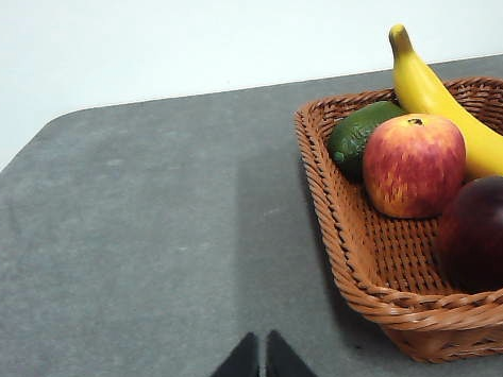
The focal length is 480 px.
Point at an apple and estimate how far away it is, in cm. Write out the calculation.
Location: (415, 154)
Opposite edges: (414, 114), (414, 217)
Apparent size = 217 - 114 = 103 px
Physical size ≈ 7.1 cm
Distance = focal length × physical size / apparent size = 480 × 7.1 / 103 = 33.1 cm
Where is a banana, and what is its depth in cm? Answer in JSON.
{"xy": [492, 154], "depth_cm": 34.0}
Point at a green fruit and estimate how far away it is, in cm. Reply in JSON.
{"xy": [346, 144], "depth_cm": 38.0}
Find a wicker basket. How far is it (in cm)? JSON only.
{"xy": [386, 276], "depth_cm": 30.1}
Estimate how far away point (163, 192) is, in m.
0.454
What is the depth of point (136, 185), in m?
0.474
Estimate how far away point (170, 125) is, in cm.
61.1
